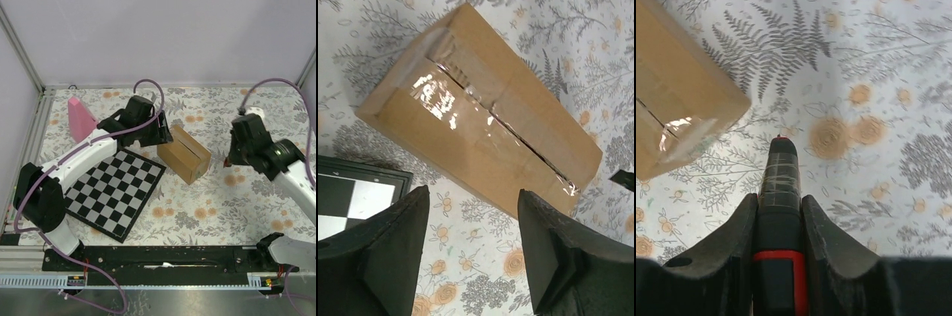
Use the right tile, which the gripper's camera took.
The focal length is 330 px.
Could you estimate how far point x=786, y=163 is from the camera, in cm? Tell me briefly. Point x=786, y=163 sits 16.2 centimetres from the camera.
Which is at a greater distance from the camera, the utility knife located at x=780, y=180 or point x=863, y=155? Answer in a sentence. For the utility knife located at x=780, y=180 versus point x=863, y=155, the deeper object is point x=863, y=155.
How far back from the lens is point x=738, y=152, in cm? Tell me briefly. The scene depth at point x=738, y=152 is 35.6 centimetres.
